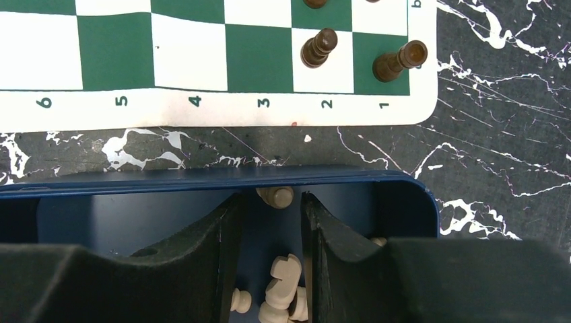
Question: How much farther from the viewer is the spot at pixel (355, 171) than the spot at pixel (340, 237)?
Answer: 45 mm

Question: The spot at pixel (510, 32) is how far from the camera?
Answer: 197 mm

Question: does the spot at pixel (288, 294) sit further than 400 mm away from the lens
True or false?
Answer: false

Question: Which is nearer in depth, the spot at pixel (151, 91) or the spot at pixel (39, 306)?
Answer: the spot at pixel (39, 306)

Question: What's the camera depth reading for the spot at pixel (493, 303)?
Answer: 30 mm

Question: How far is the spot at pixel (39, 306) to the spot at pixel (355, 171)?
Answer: 116 mm

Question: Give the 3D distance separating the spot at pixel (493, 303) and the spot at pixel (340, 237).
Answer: 57 mm

